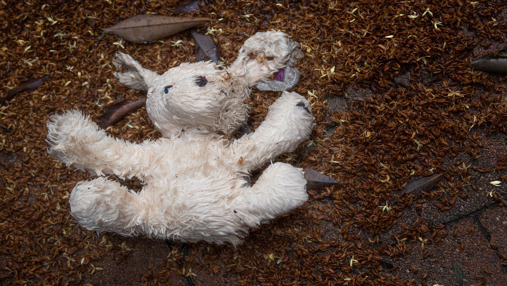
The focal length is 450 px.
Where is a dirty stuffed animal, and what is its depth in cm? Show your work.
Location: (191, 150)
Opposite edges: (71, 193), (310, 108)
Size in pixels = √((310 − 71)² + (193 − 108)²) = 254 px
Actual size ≈ 21.7 cm
Depth = focal length × actual size ÷ size in pixels = 450 × 21.7 ÷ 254 = 38.4 cm
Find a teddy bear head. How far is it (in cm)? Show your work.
Location: (207, 87)
Opposite edges: (146, 106), (297, 46)
Size in pixels = √((297 − 146)² + (106 − 46)²) = 162 px
Actual size ≈ 14.2 cm
Depth = focal length × actual size ÷ size in pixels = 450 × 14.2 ÷ 162 = 39.4 cm
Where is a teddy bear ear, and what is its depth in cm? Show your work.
Location: (133, 72)
Opposite edges: (113, 59), (151, 85)
Size in pixels = √((151 − 113)² + (85 − 59)²) = 46 px
Actual size ≈ 4.4 cm
Depth = focal length × actual size ÷ size in pixels = 450 × 4.4 ÷ 46 = 43.0 cm
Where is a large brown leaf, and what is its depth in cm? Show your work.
Location: (153, 27)
Opposite edges: (102, 29), (213, 20)
Size in pixels = √((213 − 102)² + (29 − 20)²) = 111 px
Actual size ≈ 11.2 cm
Depth = focal length × actual size ÷ size in pixels = 450 × 11.2 ÷ 111 = 45.4 cm
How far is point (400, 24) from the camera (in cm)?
41.6
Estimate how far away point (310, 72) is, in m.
0.430
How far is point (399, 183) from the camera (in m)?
0.406
